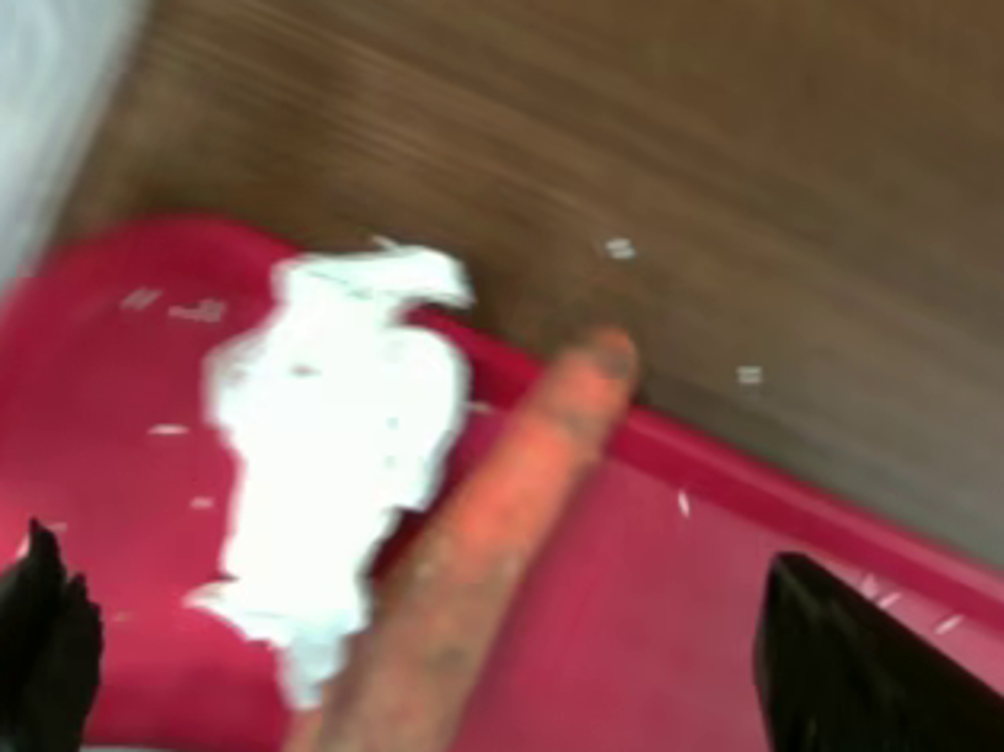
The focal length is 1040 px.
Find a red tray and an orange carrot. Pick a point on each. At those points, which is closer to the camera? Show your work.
Red tray: pixel (610, 718), depth ≈ 27.1 cm
Orange carrot: pixel (364, 750), depth ≈ 22.6 cm
Comparison: 22.6 < 27.1
Closer: orange carrot
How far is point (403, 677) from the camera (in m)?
0.227
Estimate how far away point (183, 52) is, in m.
0.252
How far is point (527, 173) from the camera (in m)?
0.268
